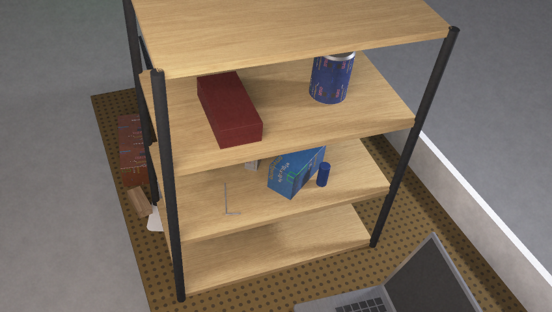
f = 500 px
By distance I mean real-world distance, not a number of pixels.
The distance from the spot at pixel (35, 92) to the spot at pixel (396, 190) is 2.13 m.
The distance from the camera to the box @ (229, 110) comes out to 0.88 m.
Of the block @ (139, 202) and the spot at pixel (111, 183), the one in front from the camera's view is the block @ (139, 202).
